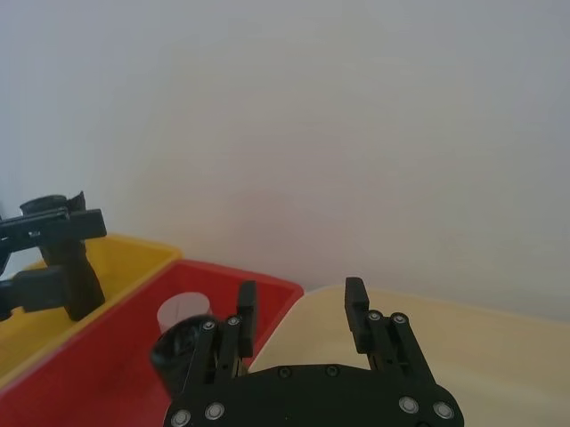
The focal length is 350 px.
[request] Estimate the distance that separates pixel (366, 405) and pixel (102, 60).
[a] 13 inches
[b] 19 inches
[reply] [b]
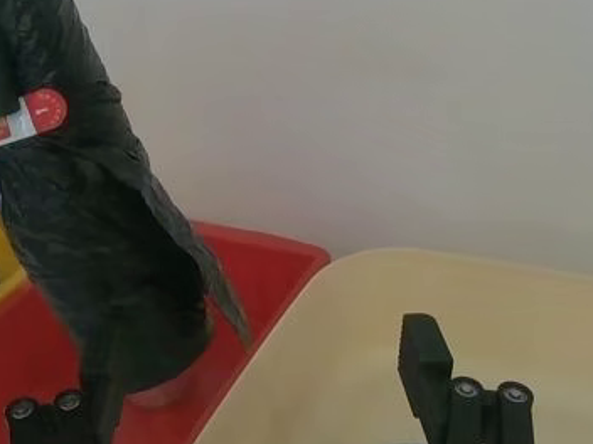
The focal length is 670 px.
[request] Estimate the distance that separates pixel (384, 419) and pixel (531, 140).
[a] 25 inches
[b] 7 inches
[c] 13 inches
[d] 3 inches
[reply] [b]
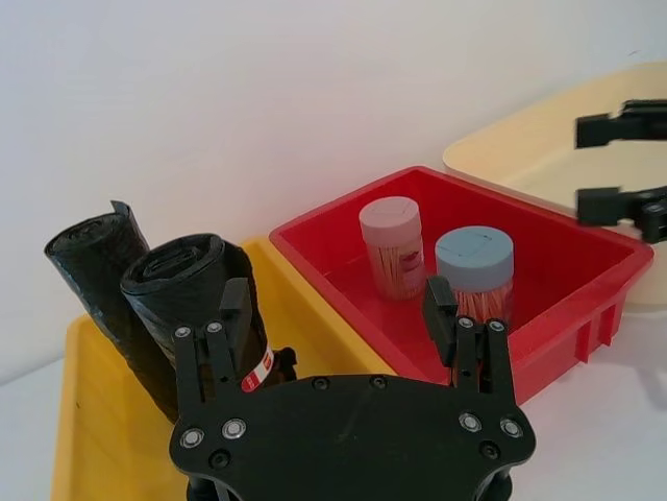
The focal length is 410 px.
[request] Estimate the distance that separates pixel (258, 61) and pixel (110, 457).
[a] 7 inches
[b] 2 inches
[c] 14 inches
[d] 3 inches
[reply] [c]
